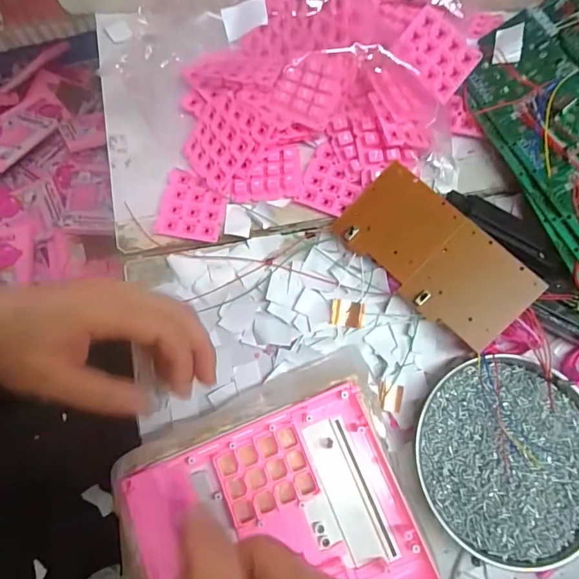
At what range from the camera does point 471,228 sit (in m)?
0.326

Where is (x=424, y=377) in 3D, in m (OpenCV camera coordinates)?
(0.104, 0.068, 0.336)

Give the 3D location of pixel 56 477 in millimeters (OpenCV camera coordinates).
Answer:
(-205, 165, 384)

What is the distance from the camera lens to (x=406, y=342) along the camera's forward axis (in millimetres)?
341

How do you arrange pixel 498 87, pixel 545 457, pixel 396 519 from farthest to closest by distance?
1. pixel 498 87
2. pixel 545 457
3. pixel 396 519

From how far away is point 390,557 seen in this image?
279 mm

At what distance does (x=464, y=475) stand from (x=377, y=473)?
69 millimetres

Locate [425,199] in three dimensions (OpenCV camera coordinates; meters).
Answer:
(0.104, -0.069, 0.336)

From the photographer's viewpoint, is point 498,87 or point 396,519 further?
point 498,87

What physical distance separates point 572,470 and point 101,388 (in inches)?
12.82

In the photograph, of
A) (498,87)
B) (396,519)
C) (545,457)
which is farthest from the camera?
(498,87)

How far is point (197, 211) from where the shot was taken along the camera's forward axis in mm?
353

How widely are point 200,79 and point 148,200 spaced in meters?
0.119

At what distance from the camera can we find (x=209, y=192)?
355 millimetres

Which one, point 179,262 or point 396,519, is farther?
point 179,262

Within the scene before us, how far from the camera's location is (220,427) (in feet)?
0.959

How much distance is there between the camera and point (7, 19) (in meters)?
0.998

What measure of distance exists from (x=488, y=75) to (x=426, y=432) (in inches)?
11.68

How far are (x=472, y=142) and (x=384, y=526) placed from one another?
1.031 feet

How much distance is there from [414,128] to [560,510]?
0.991 ft

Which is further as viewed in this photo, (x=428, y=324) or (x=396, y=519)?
(x=428, y=324)

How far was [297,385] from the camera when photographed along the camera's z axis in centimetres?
31.0

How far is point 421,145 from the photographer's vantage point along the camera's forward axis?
353mm
